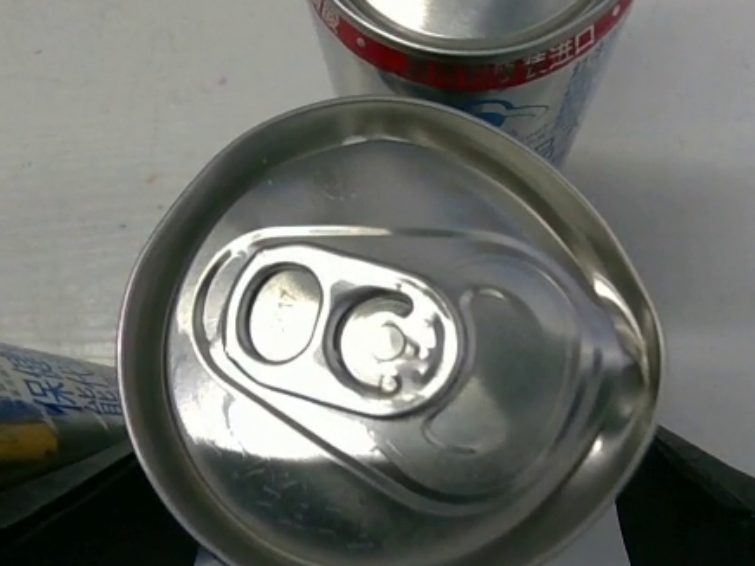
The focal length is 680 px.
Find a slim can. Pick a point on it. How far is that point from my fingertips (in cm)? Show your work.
Where the fingertips would meet: pixel (412, 429), depth ≈ 14.9 cm
Slim can: pixel (494, 26), depth ≈ 9.1 cm
Ahead = object depth - fingertip depth = 9.1 - 14.9 = -5.8 cm
Right of the fingertips ≈ 1.3 cm
Down from the fingertips ≈ -6.1 cm
Straight-line distance = √(ahead² + right² + down²) = √((-5.8)² + 1.3² + (-6.1)²) = 8.5 cm
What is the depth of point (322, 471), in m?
0.067
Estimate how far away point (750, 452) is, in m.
0.210
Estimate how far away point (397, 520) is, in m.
0.067
